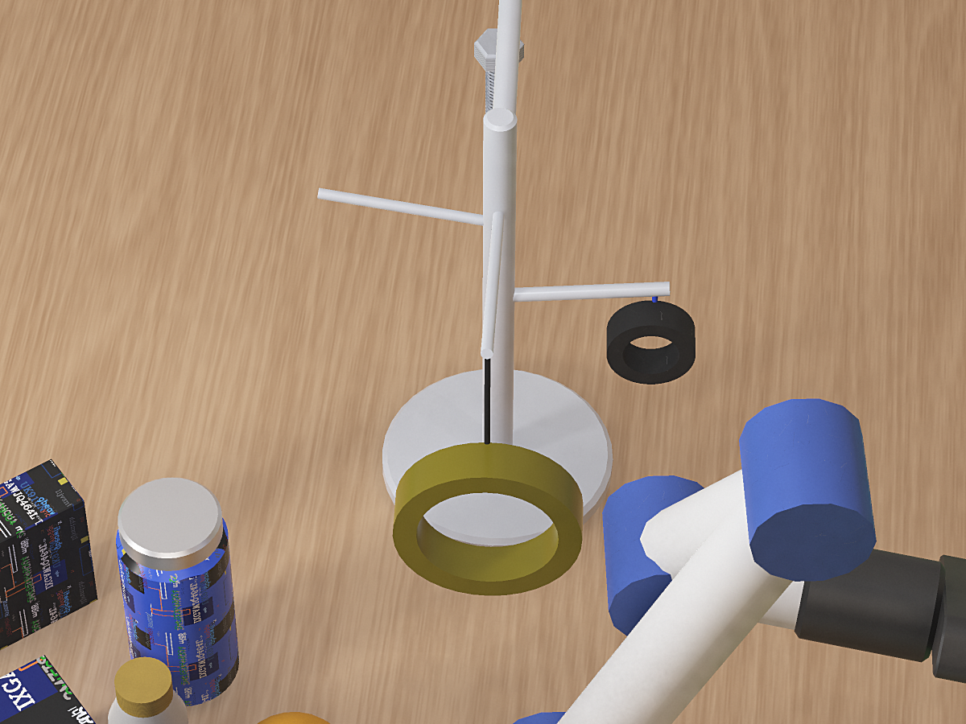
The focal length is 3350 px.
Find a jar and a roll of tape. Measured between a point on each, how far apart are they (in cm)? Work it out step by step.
Jar: at (179, 585), depth ≈ 179.2 cm
Roll of tape: at (650, 324), depth ≈ 186.9 cm
Gap across the image ≈ 29.2 cm
Depth gap = 186.9 − 179.2 = 7.7 cm
Distance = √(gap across the image² + depth gap²) = √(29.2² + 7.7²) = 30.2 cm
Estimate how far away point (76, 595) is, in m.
1.915
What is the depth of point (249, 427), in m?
2.017
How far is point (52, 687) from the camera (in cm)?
180.2
